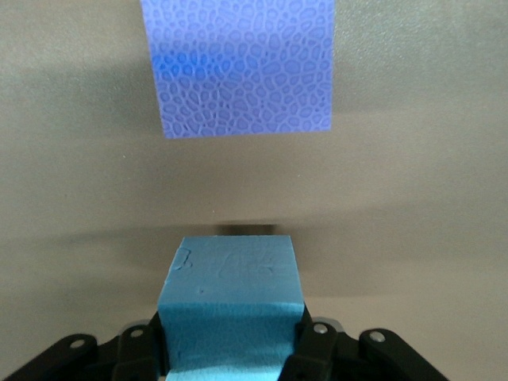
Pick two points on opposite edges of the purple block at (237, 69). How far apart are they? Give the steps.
True size ~ 5.9 cm
Edge pixels: (152, 69), (332, 69)
Size in pixels = 332 - 152 = 180 px
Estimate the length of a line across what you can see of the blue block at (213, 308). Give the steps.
True size ~ 5.9 cm
Edge pixels: (158, 308), (303, 308)
Size in pixels = 303 - 158 = 145 px
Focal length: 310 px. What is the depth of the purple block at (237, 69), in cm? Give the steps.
Depth = focal length * true size / size in pixels = 310 * 5.9 / 180 = 10.2 cm
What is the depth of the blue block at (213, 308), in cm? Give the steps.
Depth = focal length * true size / size in pixels = 310 * 5.9 / 145 = 12.6 cm
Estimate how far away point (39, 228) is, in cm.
19.9
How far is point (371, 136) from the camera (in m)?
0.171
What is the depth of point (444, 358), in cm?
23.5
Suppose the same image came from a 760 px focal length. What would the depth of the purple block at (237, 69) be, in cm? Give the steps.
Depth = focal length * true size / size in pixels = 760 * 5.9 / 180 = 24.9 cm
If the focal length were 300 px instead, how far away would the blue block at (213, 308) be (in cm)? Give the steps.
Depth = focal length * true size / size in pixels = 300 * 5.9 / 145 = 12.2 cm
